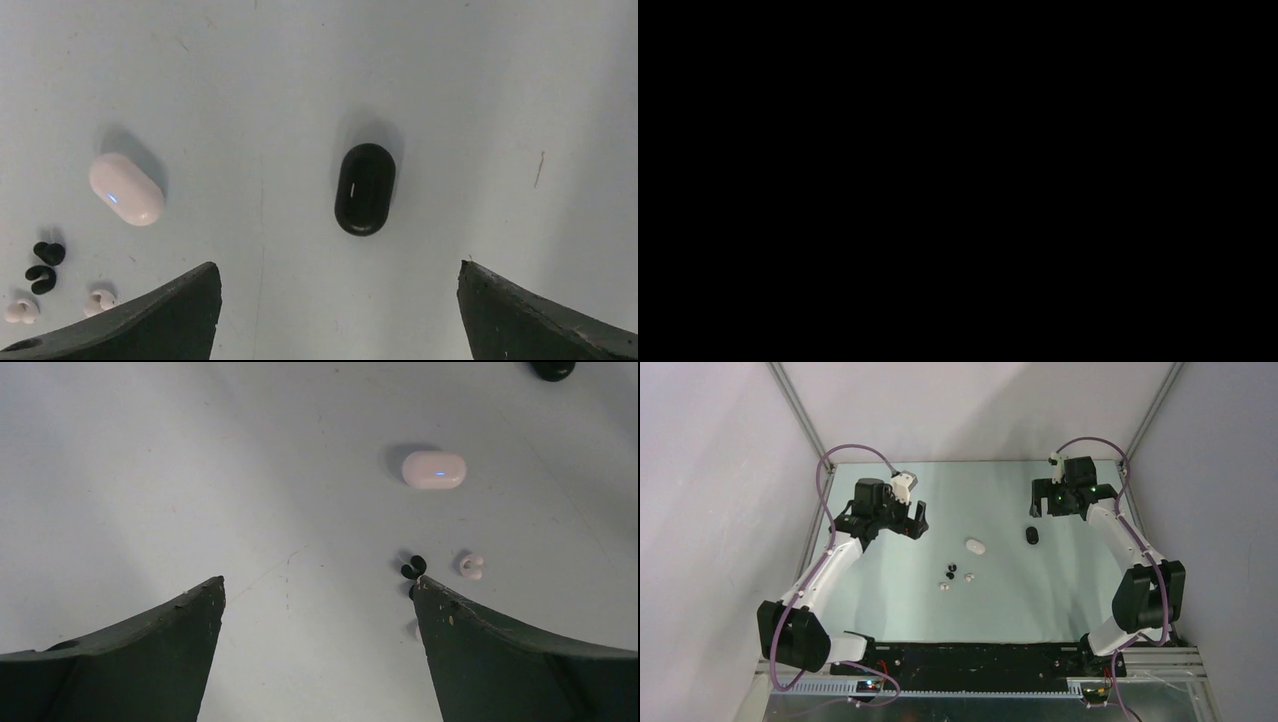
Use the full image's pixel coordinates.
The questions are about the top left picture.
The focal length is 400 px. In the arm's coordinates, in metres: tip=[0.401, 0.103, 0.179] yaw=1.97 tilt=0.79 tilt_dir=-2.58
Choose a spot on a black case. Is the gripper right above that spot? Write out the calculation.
Black case: pixel (364, 190)
Spot straight below the gripper: (373, 227)
Error right in the image ≈ -0.005 m
Error up in the image ≈ 0.026 m
Image right, in the arm's axes = (cos(yaw), sin(yaw)) = (cos(1.97), sin(1.97)) = (-0.389, 0.921)
Image up, in the arm's axes = (-sin(yaw), cos(yaw)) = (-0.921, -0.389)
Move = error right × image right + error up × image up = -0.005 × (-0.389, 0.921) + 0.026 × (-0.921, -0.389) = (-0.022, -0.015) m
Goal = tip + move = (0.401, 0.103) + (-0.022, -0.015) = (0.379, 0.088) m
Length of the move = √((-0.022)² + (-0.015)²) = 0.027 m
Lined up (within 0.02 m)? 0.027 ≥ 0.02, so no
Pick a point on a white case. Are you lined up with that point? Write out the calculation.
White case: pixel (127, 190)
Spot straight below the gripper: (373, 227)
Error right in the image ≈ -0.194 m
Error up in the image ≈ 0.026 m
Image right, in the arm's axes = (cos(yaw), sin(yaw)) = (cos(1.97), sin(1.97)) = (-0.389, 0.921)
Image up, in the arm's axes = (-sin(yaw), cos(yaw)) = (-0.921, -0.389)
Move = error right × image right + error up × image up = -0.194 × (-0.389, 0.921) + 0.026 × (-0.921, -0.389) = (0.052, -0.189) m
Goal = tip + move = (0.401, 0.103) + (0.052, -0.189) = (0.453, -0.086) m
Length of the move = √(0.052² + (-0.189)²) = 0.196 m
Lined up (within 0.02 m)? 0.196 ≥ 0.02, so no
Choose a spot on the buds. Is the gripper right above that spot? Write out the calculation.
Buds: pixel (49, 253)
Spot straight below the gripper: (373, 227)
Error right in the image ≈ -0.288 m
Error up in the image ≈ -0.029 m
Image right, in the arm's axes = (cos(yaw), sin(yaw)) = (cos(1.97), sin(1.97)) = (-0.389, 0.921)
Image up, in the arm's axes = (-sin(yaw), cos(yaw)) = (-0.921, -0.389)
Move = error right × image right + error up × image up = -0.288 × (-0.389, 0.921) + (-0.029) × (-0.921, -0.389) = (0.139, -0.254) m
Goal = tip + move = (0.401, 0.103) + (0.139, -0.254) = (0.540, -0.151) m
Length of the move = √(0.139² + (-0.254)²) = 0.290 m
Lined up (within 0.02 m)? 0.290 ≥ 0.02, so no
